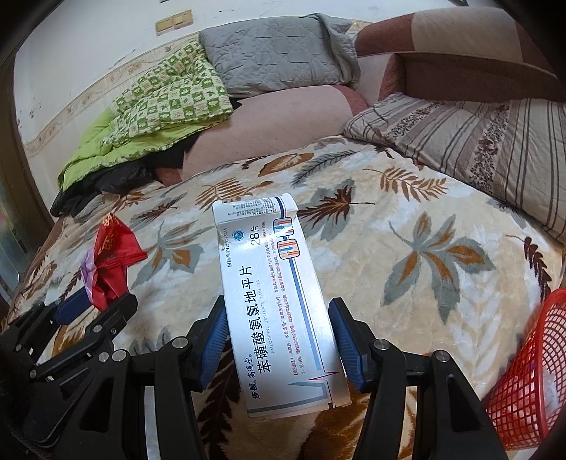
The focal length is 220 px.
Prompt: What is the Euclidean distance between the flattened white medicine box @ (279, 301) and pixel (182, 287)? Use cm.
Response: 17.8cm

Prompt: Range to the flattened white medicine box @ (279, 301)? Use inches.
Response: 4.2in

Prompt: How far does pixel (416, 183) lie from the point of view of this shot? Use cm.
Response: 32.8cm

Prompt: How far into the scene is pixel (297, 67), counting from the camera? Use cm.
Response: 61.4cm

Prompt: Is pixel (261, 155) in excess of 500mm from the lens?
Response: yep

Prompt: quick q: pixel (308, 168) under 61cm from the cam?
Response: yep

